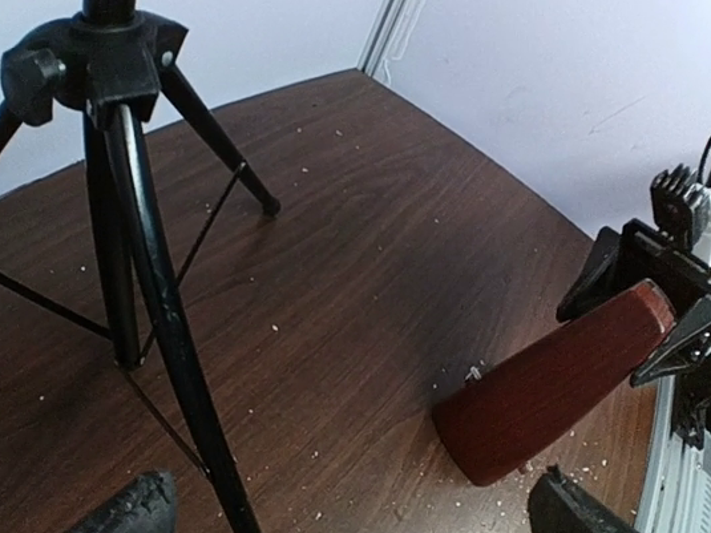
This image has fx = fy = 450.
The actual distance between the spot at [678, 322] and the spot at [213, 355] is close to 34.1 cm.
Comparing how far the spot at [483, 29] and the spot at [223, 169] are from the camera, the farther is the spot at [483, 29].
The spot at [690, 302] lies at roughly 25.0 cm from the camera.
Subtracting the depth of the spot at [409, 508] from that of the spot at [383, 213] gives 21.5 cm.
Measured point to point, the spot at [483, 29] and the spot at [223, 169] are 50.7 cm apart.
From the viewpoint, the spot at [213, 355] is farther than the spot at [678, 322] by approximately 9.7 cm.
